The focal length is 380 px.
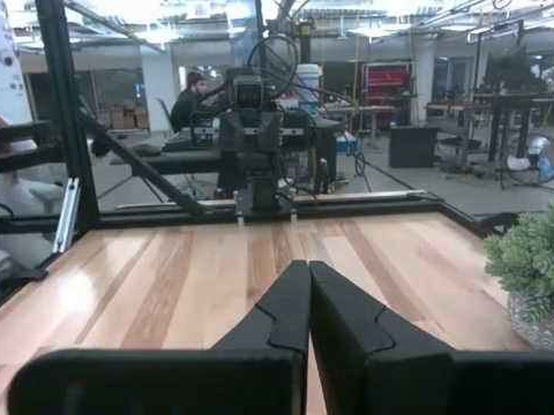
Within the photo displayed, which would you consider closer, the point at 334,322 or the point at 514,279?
the point at 334,322

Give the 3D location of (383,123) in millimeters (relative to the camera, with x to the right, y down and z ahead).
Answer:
(1108, -869, 3910)

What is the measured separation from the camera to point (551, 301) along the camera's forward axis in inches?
12.67

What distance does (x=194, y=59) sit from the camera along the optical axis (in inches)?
149.83

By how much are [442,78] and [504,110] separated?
2.341ft

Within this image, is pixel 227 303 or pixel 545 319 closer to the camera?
pixel 545 319

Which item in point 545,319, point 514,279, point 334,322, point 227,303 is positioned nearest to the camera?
point 334,322

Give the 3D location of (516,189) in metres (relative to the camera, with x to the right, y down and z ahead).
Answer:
(2.324, -0.174, 3.643)

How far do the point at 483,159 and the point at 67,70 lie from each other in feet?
13.601

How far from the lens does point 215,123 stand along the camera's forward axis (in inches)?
23.37

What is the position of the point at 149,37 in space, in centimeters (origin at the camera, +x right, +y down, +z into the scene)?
(-126.1, -168.3, 368.8)

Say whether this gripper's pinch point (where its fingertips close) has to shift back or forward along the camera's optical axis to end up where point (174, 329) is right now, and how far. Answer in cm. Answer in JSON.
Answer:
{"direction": "forward", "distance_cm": 31.2}

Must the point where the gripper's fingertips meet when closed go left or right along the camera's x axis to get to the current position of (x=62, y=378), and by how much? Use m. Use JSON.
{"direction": "left", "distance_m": 0.030}

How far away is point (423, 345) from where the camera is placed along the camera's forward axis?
0.198 ft

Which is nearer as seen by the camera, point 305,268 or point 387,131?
point 305,268

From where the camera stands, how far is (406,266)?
555mm

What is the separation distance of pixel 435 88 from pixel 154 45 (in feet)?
9.424

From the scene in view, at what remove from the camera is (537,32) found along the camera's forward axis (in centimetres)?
367.0

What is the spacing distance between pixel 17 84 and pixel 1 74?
128 mm

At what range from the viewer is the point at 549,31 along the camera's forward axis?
364.4 centimetres

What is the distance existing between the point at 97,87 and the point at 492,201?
3.875 m

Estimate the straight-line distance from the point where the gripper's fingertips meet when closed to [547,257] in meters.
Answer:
0.314

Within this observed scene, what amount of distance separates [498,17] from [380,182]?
80.40 inches

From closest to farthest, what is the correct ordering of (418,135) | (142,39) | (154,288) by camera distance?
(154,288)
(142,39)
(418,135)

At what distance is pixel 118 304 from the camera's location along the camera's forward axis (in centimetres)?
47.3

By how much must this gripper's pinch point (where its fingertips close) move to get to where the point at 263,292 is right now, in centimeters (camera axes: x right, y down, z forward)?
(-2.7, 9.3, 38.7)

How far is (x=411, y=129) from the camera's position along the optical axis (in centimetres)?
387.3
